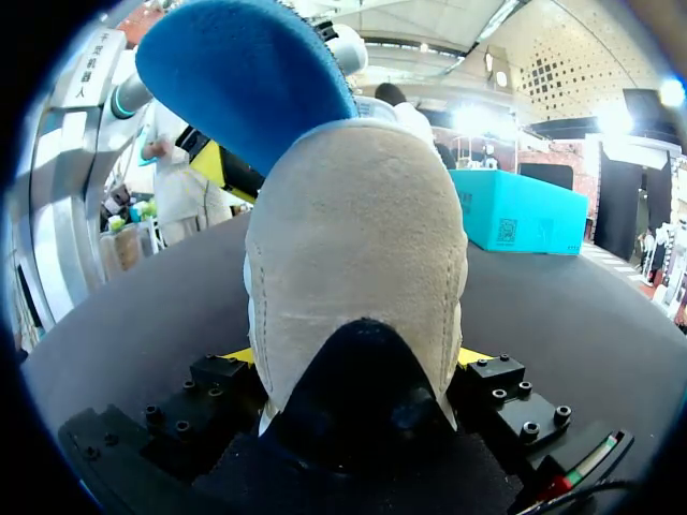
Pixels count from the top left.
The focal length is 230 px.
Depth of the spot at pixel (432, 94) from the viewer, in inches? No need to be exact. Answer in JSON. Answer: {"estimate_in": 177}
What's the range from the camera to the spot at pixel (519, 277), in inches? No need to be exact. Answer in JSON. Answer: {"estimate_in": 10}
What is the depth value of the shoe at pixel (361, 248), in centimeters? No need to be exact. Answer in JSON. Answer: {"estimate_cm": 6}
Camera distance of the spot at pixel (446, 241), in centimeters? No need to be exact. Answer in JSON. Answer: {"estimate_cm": 7}
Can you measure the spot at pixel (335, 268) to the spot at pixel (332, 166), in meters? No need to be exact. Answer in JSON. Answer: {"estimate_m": 0.03}
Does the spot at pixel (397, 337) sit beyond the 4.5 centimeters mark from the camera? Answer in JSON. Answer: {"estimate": true}
